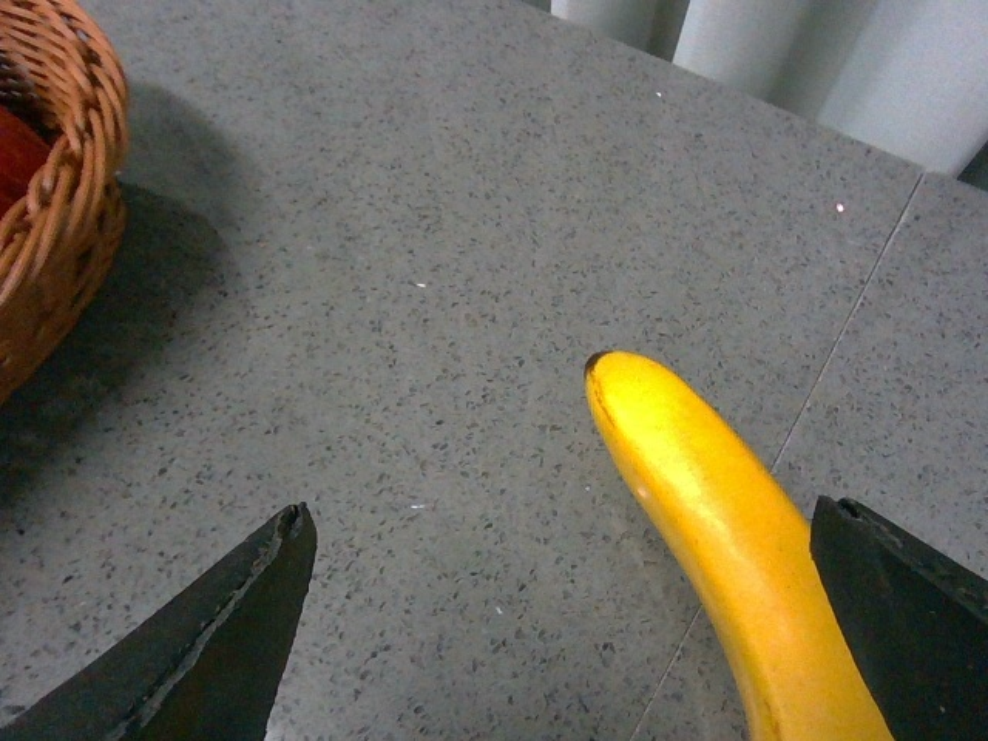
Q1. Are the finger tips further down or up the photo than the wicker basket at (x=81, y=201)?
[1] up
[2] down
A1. [2] down

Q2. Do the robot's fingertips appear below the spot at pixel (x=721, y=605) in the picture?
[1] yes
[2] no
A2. [2] no

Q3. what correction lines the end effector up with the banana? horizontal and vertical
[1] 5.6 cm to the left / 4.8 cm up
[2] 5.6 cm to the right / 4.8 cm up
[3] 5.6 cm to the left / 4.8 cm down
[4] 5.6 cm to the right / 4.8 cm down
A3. [4] 5.6 cm to the right / 4.8 cm down

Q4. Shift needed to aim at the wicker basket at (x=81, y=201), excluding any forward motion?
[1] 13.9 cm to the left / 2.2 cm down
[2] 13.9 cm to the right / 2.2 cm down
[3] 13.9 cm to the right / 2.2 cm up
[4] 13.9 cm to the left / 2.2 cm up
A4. [4] 13.9 cm to the left / 2.2 cm up

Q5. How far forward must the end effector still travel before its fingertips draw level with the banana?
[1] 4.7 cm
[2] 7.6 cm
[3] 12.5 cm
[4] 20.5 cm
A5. [1] 4.7 cm

